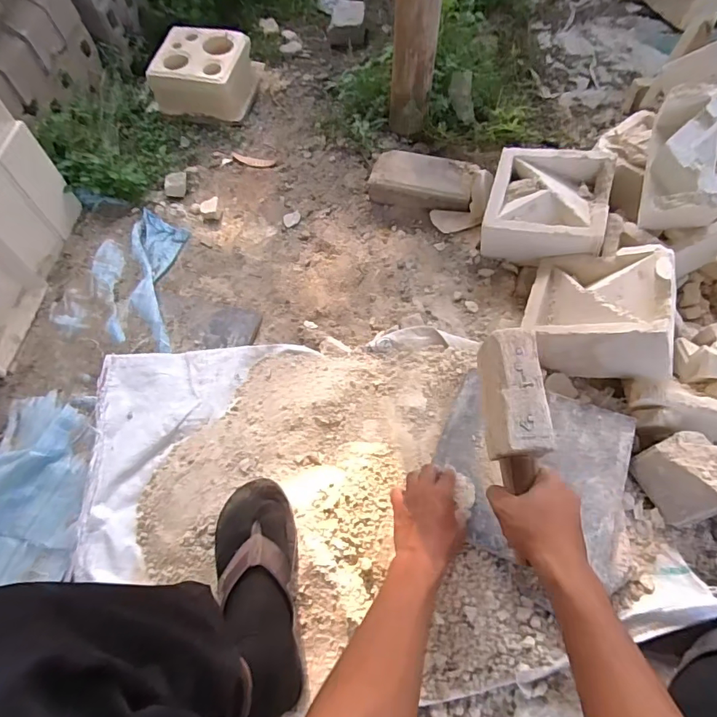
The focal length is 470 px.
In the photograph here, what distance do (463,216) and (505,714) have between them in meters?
0.804

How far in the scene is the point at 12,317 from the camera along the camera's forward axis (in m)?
0.840

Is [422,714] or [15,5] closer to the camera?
[422,714]

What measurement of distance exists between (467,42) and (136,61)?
34.20 inches

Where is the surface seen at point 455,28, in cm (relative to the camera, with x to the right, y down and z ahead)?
(21.0, -71.5, 101.4)

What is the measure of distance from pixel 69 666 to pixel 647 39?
167.3 centimetres

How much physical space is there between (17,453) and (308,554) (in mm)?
486

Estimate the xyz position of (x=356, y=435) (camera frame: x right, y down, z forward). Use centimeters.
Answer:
(-0.2, 11.3, 68.8)

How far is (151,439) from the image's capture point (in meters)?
0.739

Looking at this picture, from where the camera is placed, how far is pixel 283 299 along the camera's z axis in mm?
892

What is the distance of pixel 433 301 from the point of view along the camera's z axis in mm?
858

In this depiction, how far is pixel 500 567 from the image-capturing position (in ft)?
1.975

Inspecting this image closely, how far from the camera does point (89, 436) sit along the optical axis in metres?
0.738

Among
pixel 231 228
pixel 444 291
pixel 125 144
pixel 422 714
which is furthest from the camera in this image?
pixel 125 144

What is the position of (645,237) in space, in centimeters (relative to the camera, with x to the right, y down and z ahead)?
(49.1, -20.7, 79.9)

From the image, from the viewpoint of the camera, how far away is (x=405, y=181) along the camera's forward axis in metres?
0.942

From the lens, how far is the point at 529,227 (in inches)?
31.70

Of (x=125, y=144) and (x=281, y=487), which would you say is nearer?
(x=281, y=487)

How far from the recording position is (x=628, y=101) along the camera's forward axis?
43.47 inches

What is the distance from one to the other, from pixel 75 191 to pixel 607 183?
3.459 feet

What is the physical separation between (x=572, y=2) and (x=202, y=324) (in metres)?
1.380

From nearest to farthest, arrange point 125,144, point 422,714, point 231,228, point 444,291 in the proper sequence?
point 422,714 < point 444,291 < point 231,228 < point 125,144

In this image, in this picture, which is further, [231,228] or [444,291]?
[231,228]
